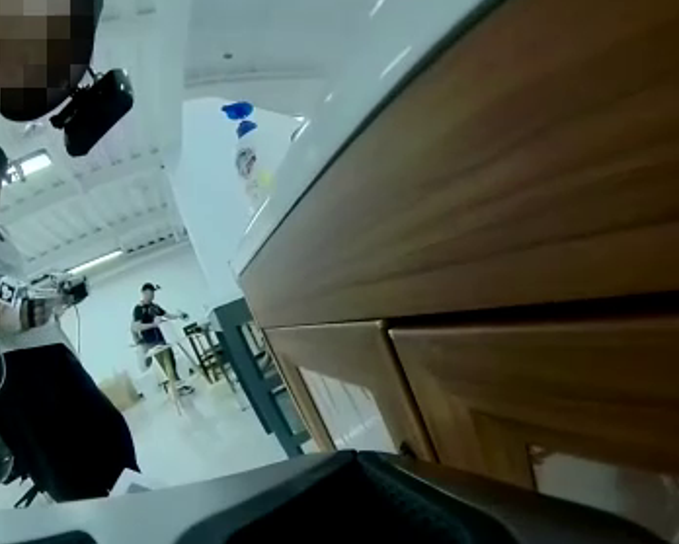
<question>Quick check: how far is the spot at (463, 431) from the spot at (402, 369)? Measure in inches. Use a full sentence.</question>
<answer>The spot at (402, 369) lies at a distance from the spot at (463, 431) of about 1.6 inches.</answer>
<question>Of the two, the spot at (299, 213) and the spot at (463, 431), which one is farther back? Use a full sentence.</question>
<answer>Comparing the spot at (299, 213) with the spot at (463, 431), the object at greater depth is the spot at (299, 213).</answer>
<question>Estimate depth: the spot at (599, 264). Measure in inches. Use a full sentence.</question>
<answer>The estimated depth of the spot at (599, 264) from the camera is 2.0 inches.</answer>
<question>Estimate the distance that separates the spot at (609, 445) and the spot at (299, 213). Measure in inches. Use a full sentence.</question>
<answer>The Euclidean distance from the spot at (609, 445) to the spot at (299, 213) measures 6.7 inches.</answer>
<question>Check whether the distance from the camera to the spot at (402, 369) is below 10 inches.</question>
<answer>yep</answer>
